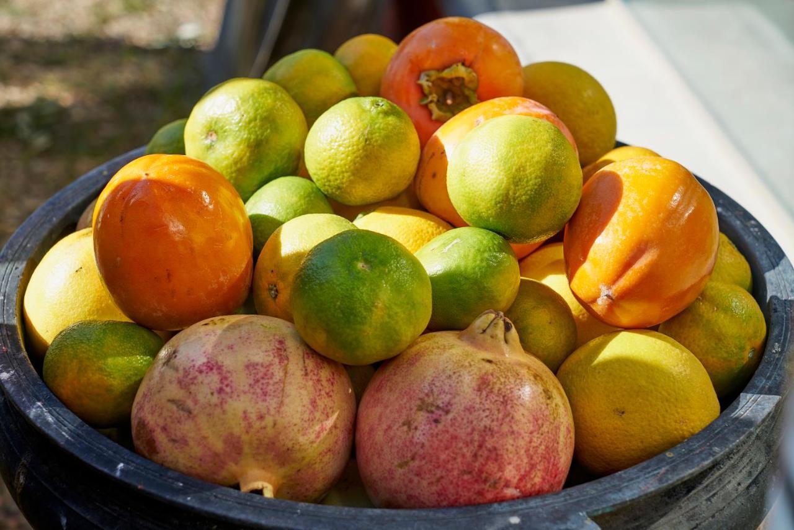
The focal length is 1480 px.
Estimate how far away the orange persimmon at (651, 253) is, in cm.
63.1
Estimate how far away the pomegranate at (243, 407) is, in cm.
58.5
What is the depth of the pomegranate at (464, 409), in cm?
58.1
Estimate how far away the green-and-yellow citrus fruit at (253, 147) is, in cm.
70.1
